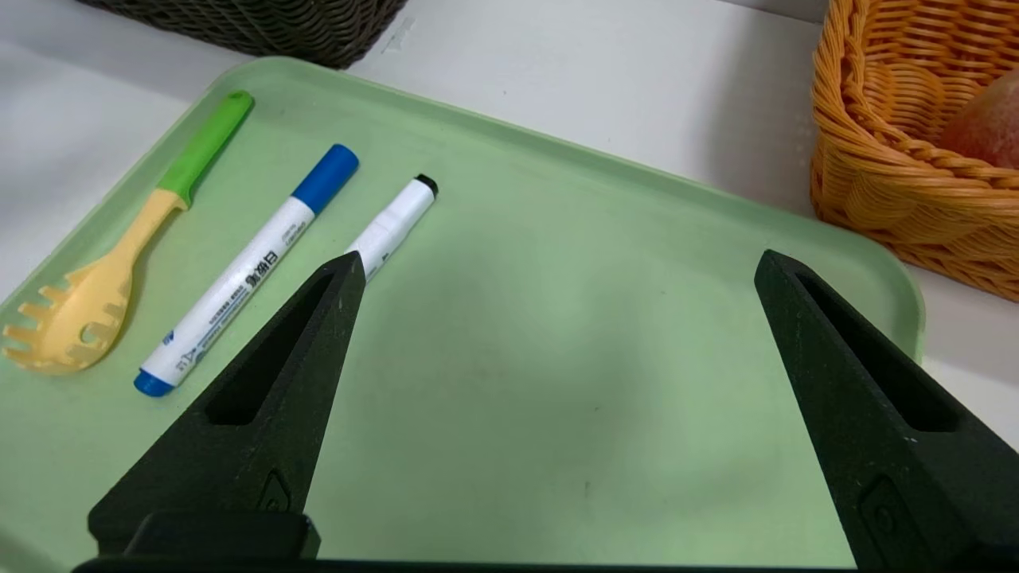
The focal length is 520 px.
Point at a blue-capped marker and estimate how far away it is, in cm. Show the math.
Location: (185, 344)
Edges: (145, 393), (349, 149)
Size in pixels = √((349 − 145)² + (393 − 149)²) = 318 px
Real size ≈ 14.3 cm
Depth = focal length × real size ÷ size in pixels = 520 × 14.3 ÷ 318 = 23.4 cm
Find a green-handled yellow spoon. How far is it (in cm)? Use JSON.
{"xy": [68, 341], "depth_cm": 22.3}
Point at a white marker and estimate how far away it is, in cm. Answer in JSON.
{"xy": [384, 235], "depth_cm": 24.1}
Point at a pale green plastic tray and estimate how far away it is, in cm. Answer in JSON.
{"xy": [568, 422], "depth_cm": 22.0}
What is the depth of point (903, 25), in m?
0.281
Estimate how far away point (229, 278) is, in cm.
23.2
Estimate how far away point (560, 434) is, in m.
0.218
